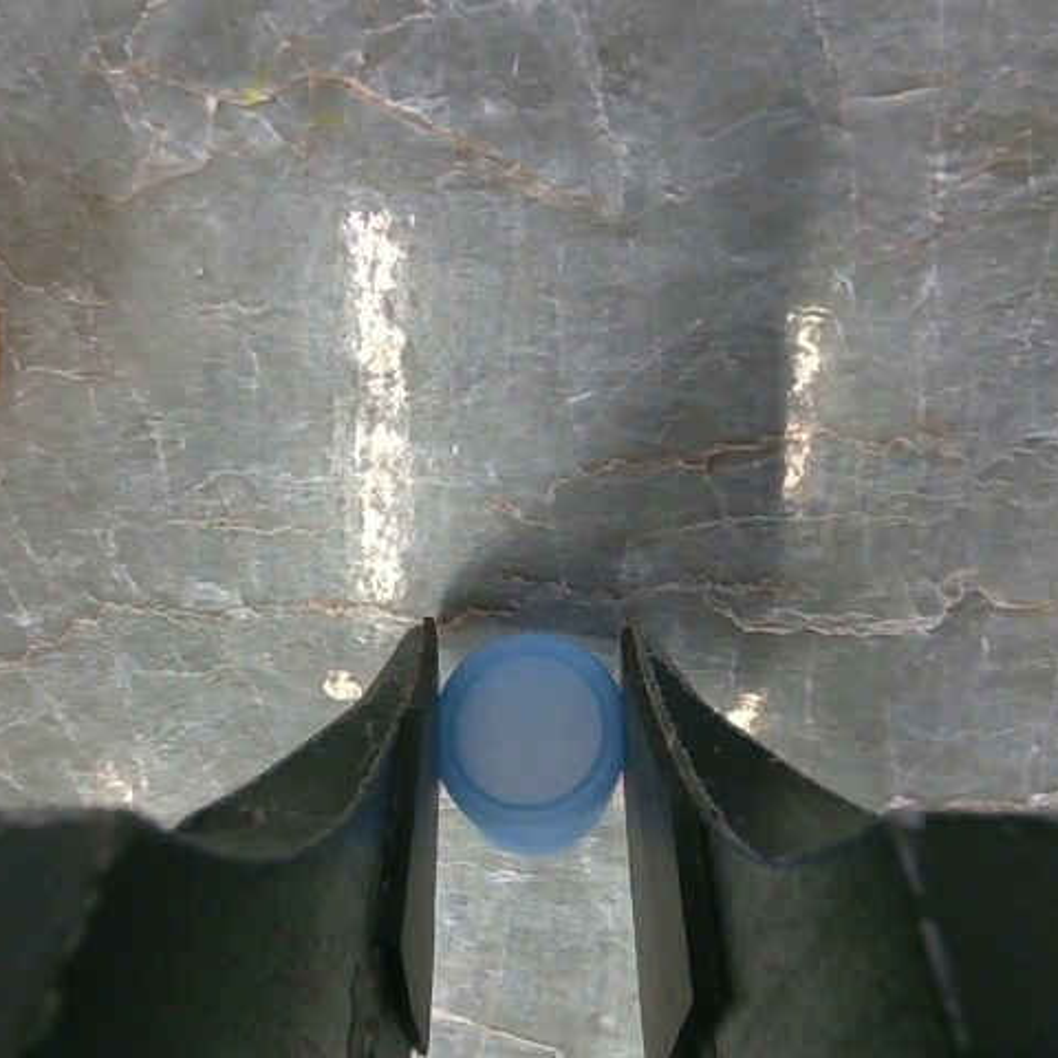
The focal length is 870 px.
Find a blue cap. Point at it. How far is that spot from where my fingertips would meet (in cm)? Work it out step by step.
Where the fingertips would meet: at (540, 651), depth ≈ 14.9 cm
Blue cap: at (534, 706), depth ≈ 13.1 cm
Ahead = object depth - fingertip depth = 13.1 - 14.9 = -1.8 cm
Right of the fingertips ≈ -0.1 cm
Down from the fingertips ≈ 0.6 cm
Total distance = √(ahead² + right² + down²) = √((-1.8)² + (-0.1)² + 0.6²) = 1.9 cm
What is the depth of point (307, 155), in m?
0.133
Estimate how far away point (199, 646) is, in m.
0.165
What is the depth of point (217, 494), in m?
0.154
